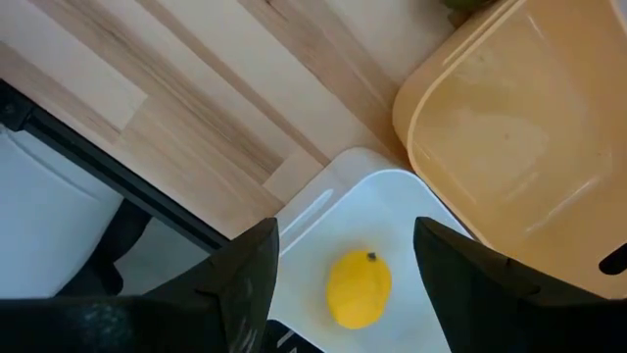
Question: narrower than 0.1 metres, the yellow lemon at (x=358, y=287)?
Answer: yes

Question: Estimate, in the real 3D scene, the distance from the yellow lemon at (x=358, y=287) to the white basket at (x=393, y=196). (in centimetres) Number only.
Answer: 7.6

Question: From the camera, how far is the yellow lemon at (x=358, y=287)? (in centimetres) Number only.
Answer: 24.3

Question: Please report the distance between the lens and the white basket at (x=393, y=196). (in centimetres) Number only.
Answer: 25.6

